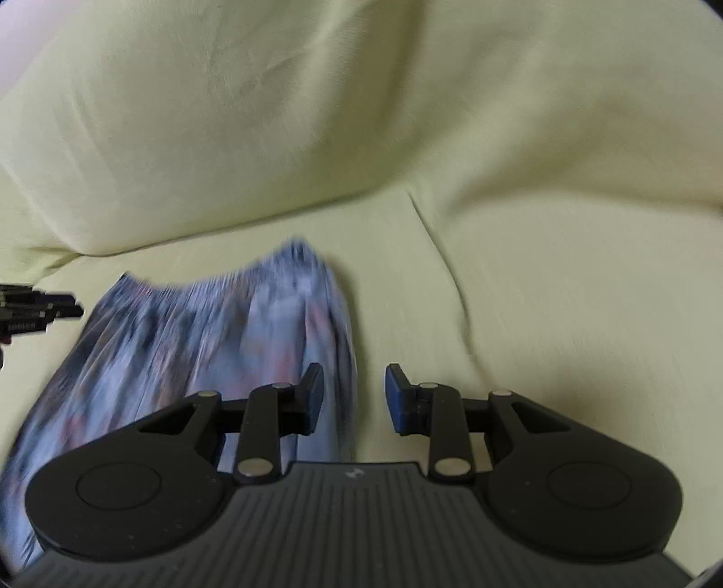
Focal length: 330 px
Q1. Please tell me whether pixel [404, 154] or pixel [184, 459] is farther from the camera.
A1. pixel [404, 154]

Q2. From the camera, how far is pixel [252, 427] (inches)? Digits only.
A2. 2.8

Q3. Quick one: depth of pixel [481, 58] (inches)? Digits only.
A3. 9.2

Q4. How far away from the viewer does pixel [169, 28] sit (inches)? Digits only.
A4. 8.0

Q5. Pixel [252, 427] to pixel [404, 154], how far (inches)? Digits only.
A5. 13.1

Q6. So how far is pixel [169, 28] from pixel [481, 58] (inches)? Digits only.
A6. 11.2

Q7. how far apart pixel [482, 487] and pixel [184, 459]
(in inches) Digits only.
A7. 2.2

